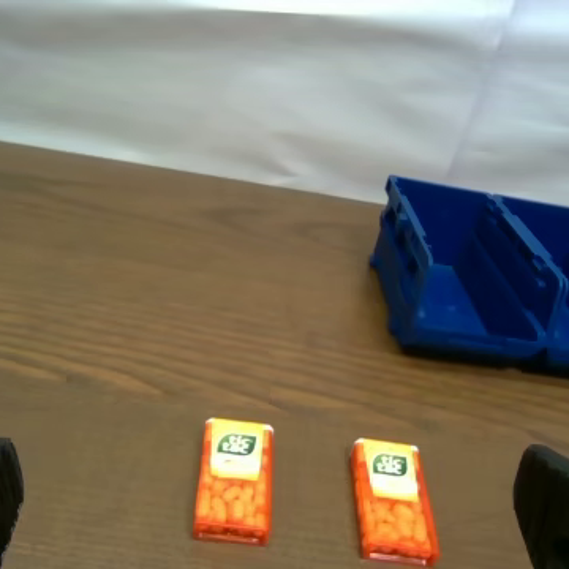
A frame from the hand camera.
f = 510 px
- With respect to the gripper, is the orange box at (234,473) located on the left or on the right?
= left
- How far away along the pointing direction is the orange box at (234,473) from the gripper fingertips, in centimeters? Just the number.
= 11.9
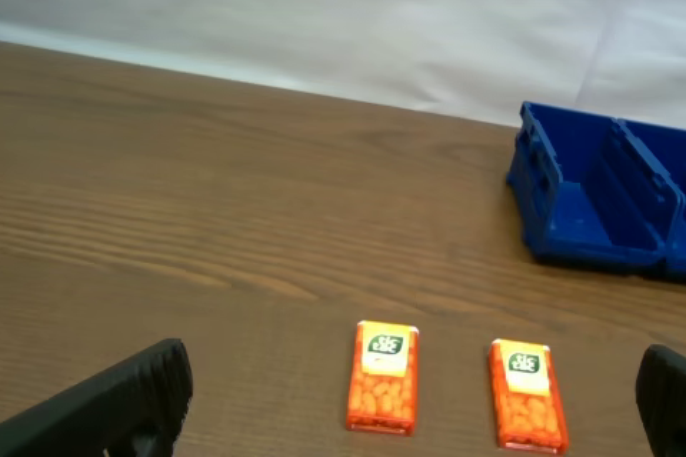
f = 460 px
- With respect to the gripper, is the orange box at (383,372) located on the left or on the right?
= left
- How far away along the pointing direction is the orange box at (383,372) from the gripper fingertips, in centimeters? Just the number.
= 11.9
